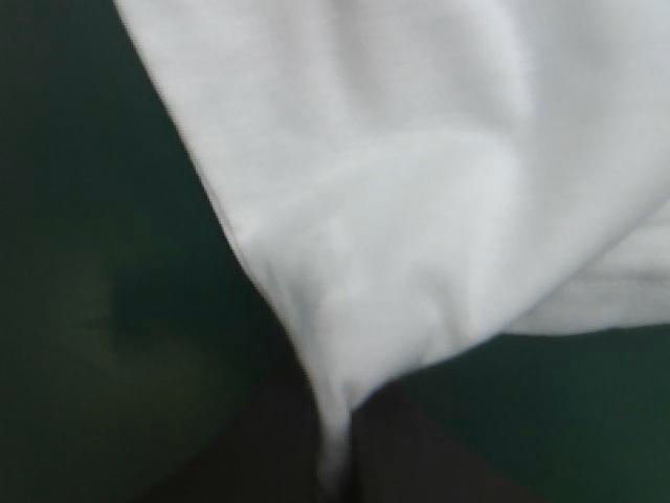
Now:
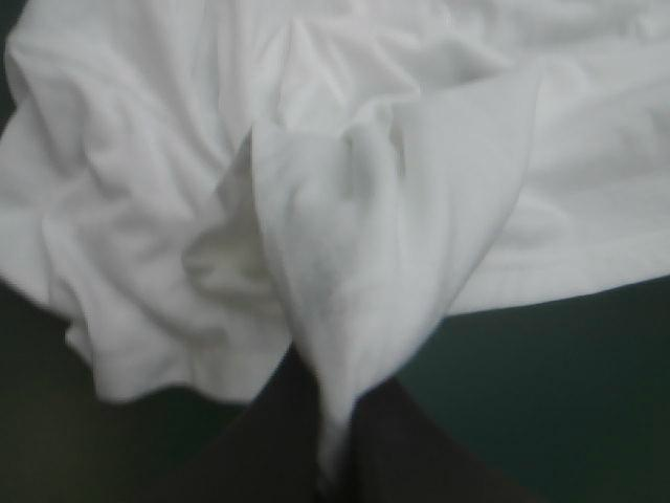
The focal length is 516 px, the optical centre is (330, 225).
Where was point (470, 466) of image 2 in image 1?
on the gripper
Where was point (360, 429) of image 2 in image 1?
on the gripper
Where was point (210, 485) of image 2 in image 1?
on the gripper
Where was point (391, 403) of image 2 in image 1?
on the gripper
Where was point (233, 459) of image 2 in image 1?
on the gripper
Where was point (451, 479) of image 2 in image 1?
on the gripper
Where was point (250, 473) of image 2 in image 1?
on the gripper
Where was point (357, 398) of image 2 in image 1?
on the gripper
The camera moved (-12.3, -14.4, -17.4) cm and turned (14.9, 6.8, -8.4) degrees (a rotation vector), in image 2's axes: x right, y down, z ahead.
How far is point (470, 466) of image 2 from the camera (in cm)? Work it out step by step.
Same point in image 1: it moves with the camera, so can't triangulate
Depth ≈ 6.6 cm
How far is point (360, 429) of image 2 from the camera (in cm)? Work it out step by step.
Same point in image 1: it moves with the camera, so can't triangulate
Depth ≈ 7.6 cm
